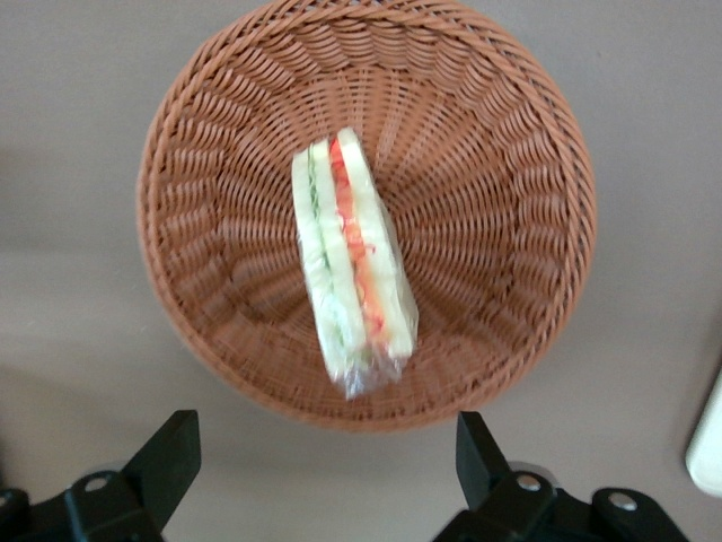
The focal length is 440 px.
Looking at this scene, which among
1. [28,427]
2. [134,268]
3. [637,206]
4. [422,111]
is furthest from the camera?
[28,427]

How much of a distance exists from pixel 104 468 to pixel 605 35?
56.8 cm

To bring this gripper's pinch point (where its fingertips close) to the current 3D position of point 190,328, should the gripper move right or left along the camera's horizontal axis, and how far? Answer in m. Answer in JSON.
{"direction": "left", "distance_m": 0.114}

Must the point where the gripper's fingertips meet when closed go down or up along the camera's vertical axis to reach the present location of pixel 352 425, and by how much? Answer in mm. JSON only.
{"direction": "down", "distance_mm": 60}

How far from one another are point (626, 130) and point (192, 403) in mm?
416

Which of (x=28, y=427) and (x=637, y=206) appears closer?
(x=637, y=206)

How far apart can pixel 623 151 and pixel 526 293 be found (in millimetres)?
117

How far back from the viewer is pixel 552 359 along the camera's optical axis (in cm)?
36.0

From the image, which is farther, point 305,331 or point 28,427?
point 28,427

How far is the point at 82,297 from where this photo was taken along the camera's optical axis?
1.223 feet

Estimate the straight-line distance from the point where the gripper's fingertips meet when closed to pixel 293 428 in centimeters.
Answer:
26.4

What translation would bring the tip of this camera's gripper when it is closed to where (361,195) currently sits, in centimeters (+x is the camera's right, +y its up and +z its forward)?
(1.1, 9.9, 9.0)

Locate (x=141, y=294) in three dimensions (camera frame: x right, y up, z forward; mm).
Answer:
(-188, -15, 368)

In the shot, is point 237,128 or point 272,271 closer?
point 237,128

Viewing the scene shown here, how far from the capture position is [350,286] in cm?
23.8

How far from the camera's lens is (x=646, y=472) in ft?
1.287

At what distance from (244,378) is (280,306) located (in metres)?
0.061

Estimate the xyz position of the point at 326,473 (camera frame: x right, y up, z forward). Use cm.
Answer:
(-3.6, -19.0, 42.2)

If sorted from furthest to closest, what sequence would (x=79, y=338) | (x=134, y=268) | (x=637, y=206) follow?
(x=79, y=338) → (x=134, y=268) → (x=637, y=206)

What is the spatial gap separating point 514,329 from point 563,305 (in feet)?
0.126

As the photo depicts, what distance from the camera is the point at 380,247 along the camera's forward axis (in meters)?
0.243

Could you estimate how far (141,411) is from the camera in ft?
1.352

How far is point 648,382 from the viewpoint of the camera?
0.361 meters

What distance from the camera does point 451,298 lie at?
1.102 ft

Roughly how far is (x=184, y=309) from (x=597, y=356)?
0.326 m

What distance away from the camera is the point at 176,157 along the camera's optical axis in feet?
0.922

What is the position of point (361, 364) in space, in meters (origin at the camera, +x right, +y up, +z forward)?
(-0.001, -0.047, 0.236)
